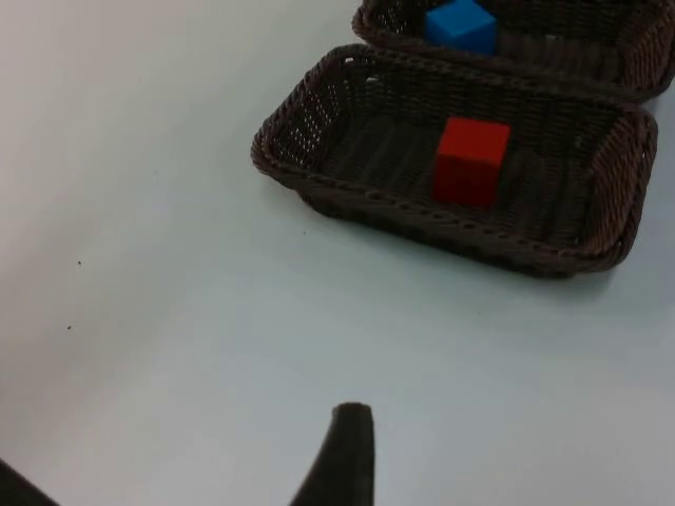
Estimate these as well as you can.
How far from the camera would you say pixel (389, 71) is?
58.8 centimetres
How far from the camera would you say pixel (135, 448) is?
41.3 centimetres
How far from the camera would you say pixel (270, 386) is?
43.8 centimetres
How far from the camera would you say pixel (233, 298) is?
48.9 centimetres
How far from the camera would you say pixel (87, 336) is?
47.1 centimetres
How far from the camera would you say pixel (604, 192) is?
50.4 centimetres
